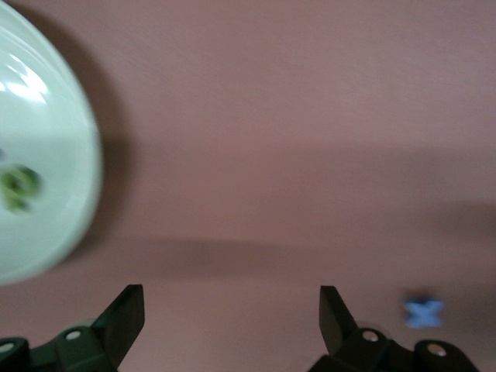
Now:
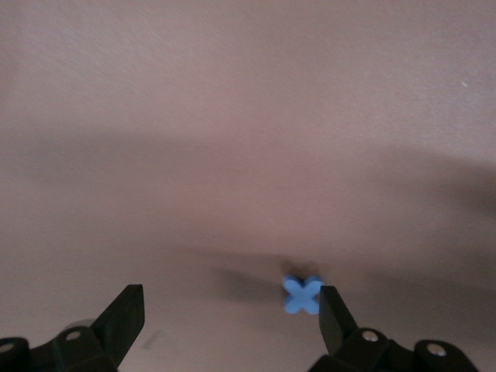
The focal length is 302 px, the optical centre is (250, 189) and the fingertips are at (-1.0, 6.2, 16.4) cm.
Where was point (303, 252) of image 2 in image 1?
[422, 280]
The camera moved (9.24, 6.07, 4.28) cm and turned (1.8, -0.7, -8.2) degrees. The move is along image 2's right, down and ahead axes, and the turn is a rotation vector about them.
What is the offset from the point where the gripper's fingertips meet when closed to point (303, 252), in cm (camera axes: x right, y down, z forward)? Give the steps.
In image 1: (422, 280)
Lens distortion: small
Without the rotation = (422, 280) rotated by (-1.8, 0.7, 8.2) degrees = (413, 316)
Shift in x = 413 - 303 = 110 px
Pixels from centre = 413 - 250 = 163 px
Depth = (focal length × move right - pixels from centre × move ahead) / shift = (302 × 9.24 - 163 × 4.28) / 110 = (2790.48 - 697.64) / 110 = 2092.84 / 110 = 19.0 cm
Right of the camera = (x - centre x) × depth / focal length = (303 - 250) × 19.0 / 302 = 3.3 cm
Down from the camera = (y - centre y) × depth / focal length = (252 - 189) × 19.0 / 302 = 4.0 cm
From the fingertips = (right, down, depth) - fingertips = (3.3, 4.0, 19.0) - (-1.0, 6.2, 16.4) = (4.3, -2.2, 2.6) cm
Would the fingertips close on that exact spot? no
